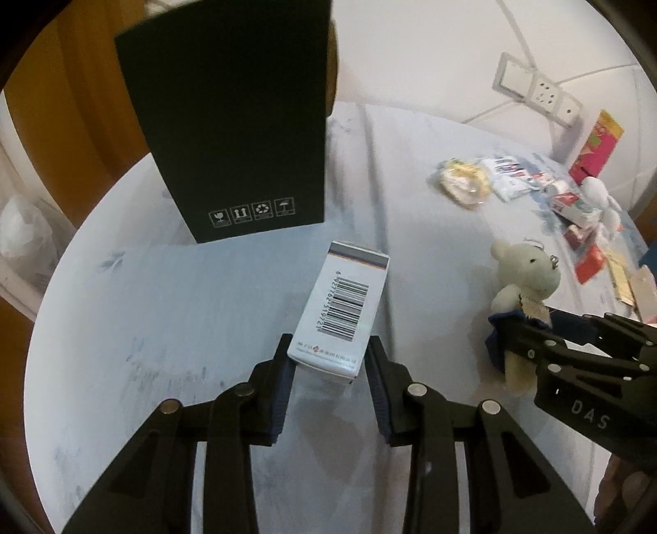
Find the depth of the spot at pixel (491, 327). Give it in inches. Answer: Approximately 6.3 in
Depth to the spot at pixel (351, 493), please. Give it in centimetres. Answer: Approximately 10.6 cm
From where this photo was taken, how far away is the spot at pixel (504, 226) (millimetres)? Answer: Approximately 216 mm
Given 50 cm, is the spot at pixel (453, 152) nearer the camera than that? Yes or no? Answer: Yes
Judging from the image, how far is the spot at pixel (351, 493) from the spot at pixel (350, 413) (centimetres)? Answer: Approximately 5.2 cm
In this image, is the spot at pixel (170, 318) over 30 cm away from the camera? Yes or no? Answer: No
